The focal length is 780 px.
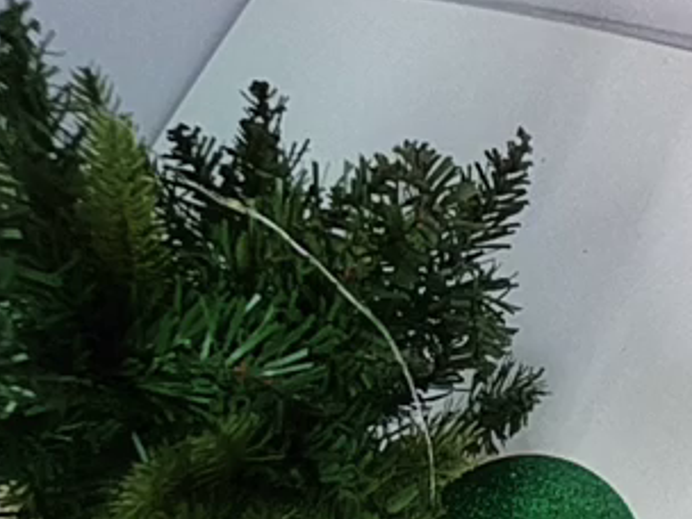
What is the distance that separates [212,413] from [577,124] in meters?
0.417

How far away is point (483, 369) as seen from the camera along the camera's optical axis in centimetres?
22.2

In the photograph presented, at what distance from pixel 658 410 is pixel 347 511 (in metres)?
0.313

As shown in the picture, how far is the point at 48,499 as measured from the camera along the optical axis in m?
0.202

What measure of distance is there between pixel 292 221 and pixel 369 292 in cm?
2.9

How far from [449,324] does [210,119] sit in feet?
1.837

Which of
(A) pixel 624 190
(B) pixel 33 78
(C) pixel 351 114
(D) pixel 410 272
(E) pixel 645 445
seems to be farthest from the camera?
(C) pixel 351 114

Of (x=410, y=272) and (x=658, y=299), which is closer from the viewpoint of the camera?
(x=410, y=272)

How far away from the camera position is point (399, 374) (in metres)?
0.207

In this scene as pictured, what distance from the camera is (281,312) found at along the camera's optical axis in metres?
0.205

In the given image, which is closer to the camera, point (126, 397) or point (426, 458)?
point (426, 458)

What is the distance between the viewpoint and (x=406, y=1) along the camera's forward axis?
26.73 inches

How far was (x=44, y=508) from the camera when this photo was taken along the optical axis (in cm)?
19.9

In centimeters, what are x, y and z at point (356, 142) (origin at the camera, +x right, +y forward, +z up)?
(0.9, 63.5, 9.5)

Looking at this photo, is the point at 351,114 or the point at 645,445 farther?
the point at 351,114

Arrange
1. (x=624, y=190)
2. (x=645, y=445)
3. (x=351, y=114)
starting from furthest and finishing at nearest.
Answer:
(x=351, y=114), (x=624, y=190), (x=645, y=445)

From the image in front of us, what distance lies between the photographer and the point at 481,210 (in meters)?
0.220

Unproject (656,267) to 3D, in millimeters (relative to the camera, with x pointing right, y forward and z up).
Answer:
(199, 476, -5)

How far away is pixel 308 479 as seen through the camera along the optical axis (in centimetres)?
19.7

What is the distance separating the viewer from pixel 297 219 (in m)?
0.210

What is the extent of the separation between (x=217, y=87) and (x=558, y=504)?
621 millimetres

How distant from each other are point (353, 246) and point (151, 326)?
0.200ft

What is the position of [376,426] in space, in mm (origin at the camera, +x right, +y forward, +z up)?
(8, 197, -43)
